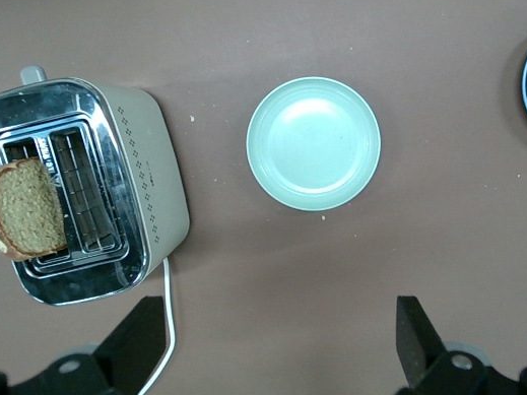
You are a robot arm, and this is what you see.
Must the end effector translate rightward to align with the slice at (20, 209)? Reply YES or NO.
NO
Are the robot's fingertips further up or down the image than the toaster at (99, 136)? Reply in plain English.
In the image, the robot's fingertips appear further down.
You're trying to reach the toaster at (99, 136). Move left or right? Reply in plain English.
In this image, the toaster at (99, 136) sits on the gripper's left.
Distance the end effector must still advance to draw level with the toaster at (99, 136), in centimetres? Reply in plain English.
The approach depth from the fingertips to the toaster at (99, 136) is about 26.4 cm.
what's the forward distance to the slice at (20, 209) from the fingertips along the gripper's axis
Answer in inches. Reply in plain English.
The remaining forward travel before the fingers are even with the slice at (20, 209) is 9.5 in.
